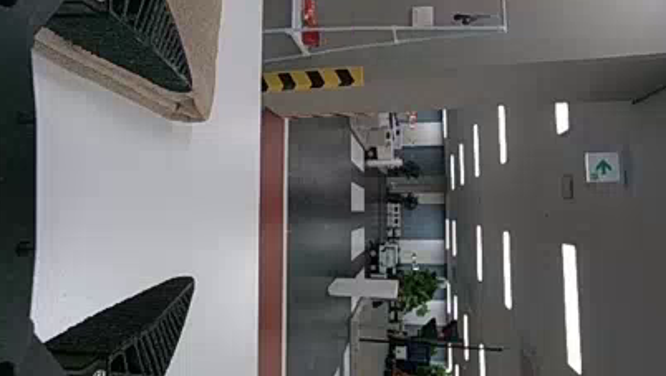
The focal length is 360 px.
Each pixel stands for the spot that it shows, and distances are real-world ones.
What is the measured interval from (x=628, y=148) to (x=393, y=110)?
176.5 centimetres

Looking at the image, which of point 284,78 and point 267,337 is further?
point 267,337

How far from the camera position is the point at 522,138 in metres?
5.12

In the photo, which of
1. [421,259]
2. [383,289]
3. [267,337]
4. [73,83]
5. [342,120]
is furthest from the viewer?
[421,259]

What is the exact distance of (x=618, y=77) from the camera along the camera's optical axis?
210.7 centimetres

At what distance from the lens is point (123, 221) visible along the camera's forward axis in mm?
322

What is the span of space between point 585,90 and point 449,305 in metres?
10.69

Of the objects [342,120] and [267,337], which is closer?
[267,337]

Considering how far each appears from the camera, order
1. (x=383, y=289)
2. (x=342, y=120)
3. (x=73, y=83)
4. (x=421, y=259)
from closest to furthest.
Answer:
(x=73, y=83) < (x=383, y=289) < (x=342, y=120) < (x=421, y=259)

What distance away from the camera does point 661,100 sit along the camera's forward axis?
89.41 inches

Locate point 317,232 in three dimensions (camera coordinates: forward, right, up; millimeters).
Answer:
(4334, -188, -535)

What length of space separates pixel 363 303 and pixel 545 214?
395.0 cm

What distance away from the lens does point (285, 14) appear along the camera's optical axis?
7.509 feet

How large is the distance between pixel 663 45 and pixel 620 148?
111.3 centimetres

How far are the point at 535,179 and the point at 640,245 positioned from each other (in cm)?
221.6

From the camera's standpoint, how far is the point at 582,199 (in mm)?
3364

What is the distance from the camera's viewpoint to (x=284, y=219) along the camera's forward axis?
321.6cm

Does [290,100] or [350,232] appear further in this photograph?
[350,232]

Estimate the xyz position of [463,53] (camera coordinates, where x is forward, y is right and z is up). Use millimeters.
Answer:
(2050, 751, 776)

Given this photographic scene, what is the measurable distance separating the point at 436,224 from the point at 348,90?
36.198 feet

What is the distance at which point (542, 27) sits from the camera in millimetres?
1963

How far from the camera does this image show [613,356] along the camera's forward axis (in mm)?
2862

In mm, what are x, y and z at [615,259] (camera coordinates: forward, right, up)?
(2817, 2245, -566)
